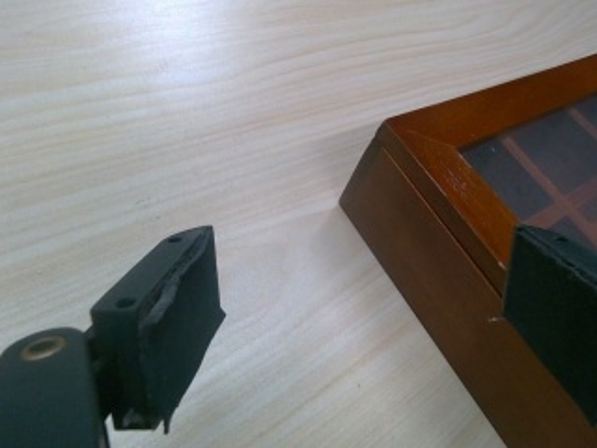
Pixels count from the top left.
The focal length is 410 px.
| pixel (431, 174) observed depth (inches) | 6.2 |
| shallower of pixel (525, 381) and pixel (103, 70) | pixel (525, 381) |
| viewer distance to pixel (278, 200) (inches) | 8.1 |
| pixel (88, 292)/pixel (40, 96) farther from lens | pixel (40, 96) |
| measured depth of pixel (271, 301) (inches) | 7.0 |
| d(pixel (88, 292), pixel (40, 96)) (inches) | 4.2 |
